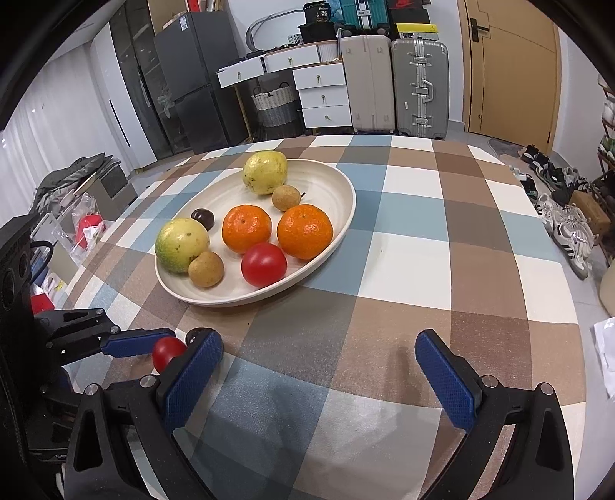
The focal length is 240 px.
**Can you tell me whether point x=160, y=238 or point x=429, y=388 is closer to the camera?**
point x=429, y=388

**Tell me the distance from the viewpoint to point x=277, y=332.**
163mm

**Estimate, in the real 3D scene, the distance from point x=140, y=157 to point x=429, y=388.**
3915mm

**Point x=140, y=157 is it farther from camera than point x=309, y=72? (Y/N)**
Y

